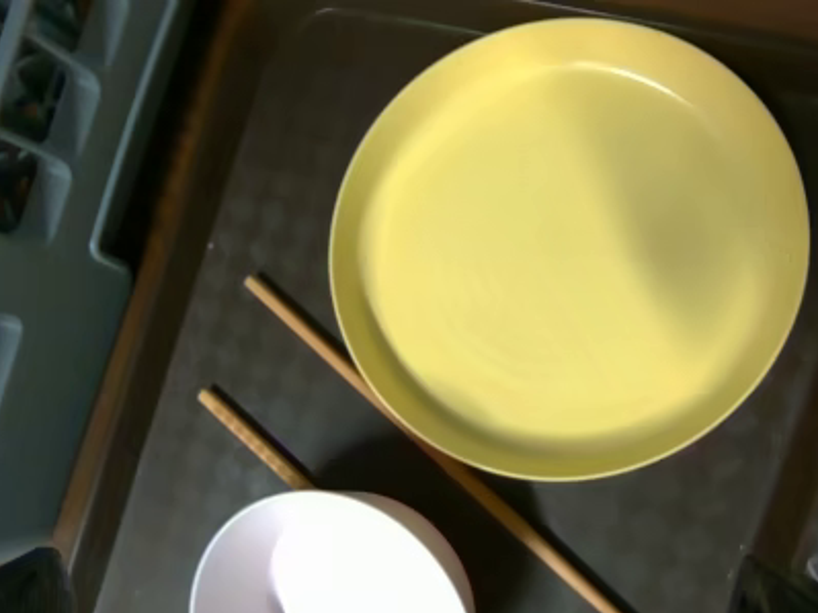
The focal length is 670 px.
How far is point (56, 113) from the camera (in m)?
0.28
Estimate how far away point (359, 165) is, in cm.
28.8
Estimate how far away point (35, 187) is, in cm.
27.7
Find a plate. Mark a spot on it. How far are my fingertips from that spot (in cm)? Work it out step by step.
Where the fingertips would meet: at (390, 610), depth ≈ 9.5 cm
Plate: at (568, 234), depth ≈ 28.1 cm
Ahead = object depth − fingertip depth = 28.1 − 9.5 = 18.6 cm
Right of the fingertips ≈ 7.5 cm
Down from the fingertips ≈ -9.0 cm
Straight-line distance = √(ahead² + right² + down²) = √(18.6² + 7.5² + (-9.0)²) = 22.0 cm
